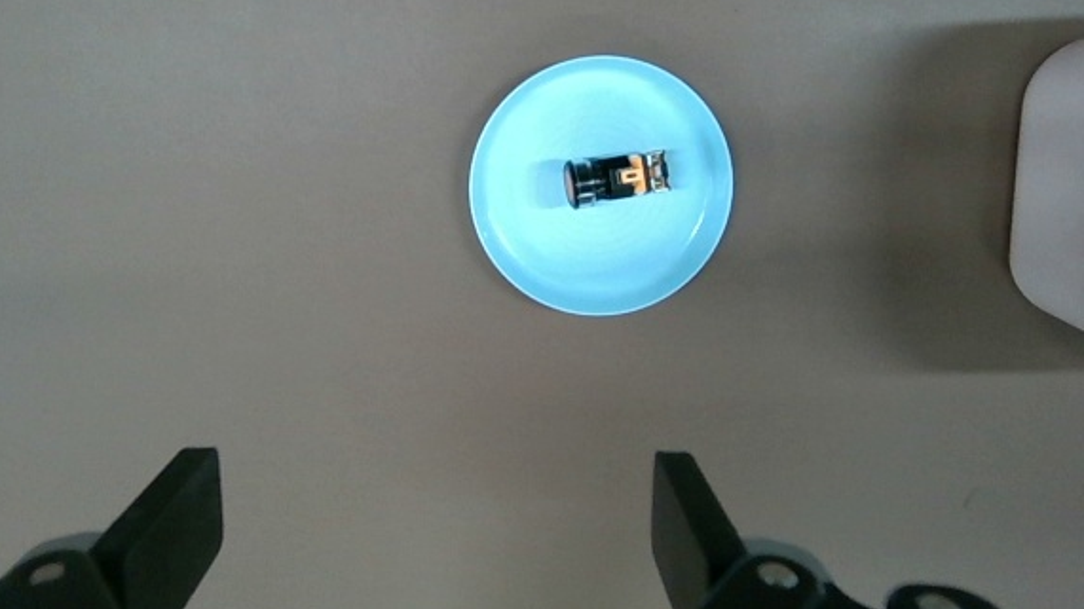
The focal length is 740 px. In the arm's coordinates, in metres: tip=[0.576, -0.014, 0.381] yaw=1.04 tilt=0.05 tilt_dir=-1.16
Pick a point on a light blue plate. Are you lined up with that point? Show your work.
Light blue plate: pixel (524, 243)
Spot straight below the gripper: (485, 232)
Error right in the picture ~ 0.029 m
Error up in the picture ~ -0.011 m
Picture right, in the arm's axes = (cos(yaw), sin(yaw)) = (cos(1.04), sin(1.04)) = (0.506, 0.862)
Picture up, in the arm's axes = (-sin(yaw), cos(yaw)) = (-0.862, 0.506)
Move = error right * picture right + error up * picture up = 0.029 * (0.506, 0.862) + (-0.011) * (-0.862, 0.506) = (0.024, 0.019) m
New position = tip + move = (0.576, -0.014) + (0.024, 0.019) = (0.600, 0.005) m
Length of the move = sqrt(0.024**2 + 0.019**2) = 0.031 m
Lined up (within 0.02 m)? 0.031 >= 0.02, so no
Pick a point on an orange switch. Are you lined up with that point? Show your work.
Orange switch: pixel (619, 177)
Spot straight below the gripper: (485, 232)
Error right in the picture ~ 0.092 m
Error up in the picture ~ 0.041 m
Picture right, in the arm's axes = (cos(yaw), sin(yaw)) = (cos(1.04), sin(1.04)) = (0.506, 0.862)
Picture up, in the arm's axes = (-sin(yaw), cos(yaw)) = (-0.862, 0.506)
Move = error right * picture right + error up * picture up = 0.092 * (0.506, 0.862) + 0.041 * (-0.862, 0.506) = (0.011, 0.100) m
New position = tip + move = (0.576, -0.014) + (0.011, 0.100) = (0.587, 0.086) m
Length of the move = sqrt(0.011**2 + 0.100**2) = 0.101 m
Lined up (within 0.02 m)? 0.101 >= 0.02, so no
